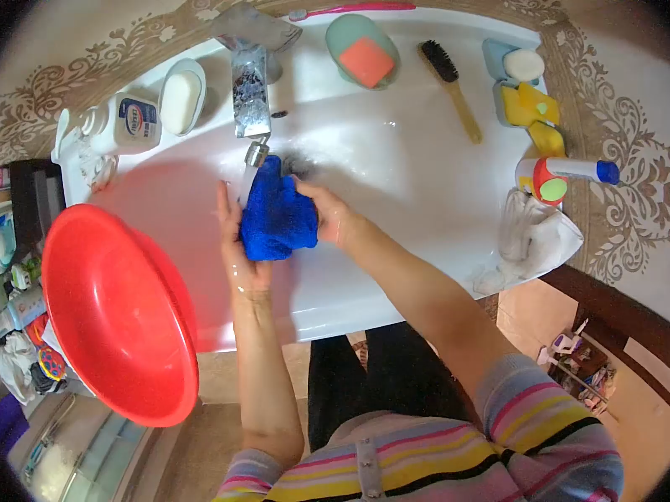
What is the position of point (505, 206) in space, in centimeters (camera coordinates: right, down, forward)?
(29.5, -7.7, 37.2)

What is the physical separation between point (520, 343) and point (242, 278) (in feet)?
7.084

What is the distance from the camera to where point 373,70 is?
0.898ft

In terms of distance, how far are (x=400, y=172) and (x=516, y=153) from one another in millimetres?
228

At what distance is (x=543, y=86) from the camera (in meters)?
0.289

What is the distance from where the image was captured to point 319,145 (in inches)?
19.06

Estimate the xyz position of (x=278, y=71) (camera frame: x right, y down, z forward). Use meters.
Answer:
(-0.082, -0.259, 0.300)

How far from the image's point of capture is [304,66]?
318 millimetres

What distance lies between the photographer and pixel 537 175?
11.70 inches

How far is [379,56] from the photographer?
0.262m

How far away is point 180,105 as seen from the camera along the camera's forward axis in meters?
0.246

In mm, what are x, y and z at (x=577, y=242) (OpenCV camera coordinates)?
(451, -15, 318)

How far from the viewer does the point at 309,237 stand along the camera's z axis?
1.286 feet

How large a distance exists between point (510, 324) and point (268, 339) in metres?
1.803

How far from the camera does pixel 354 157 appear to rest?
49.0cm
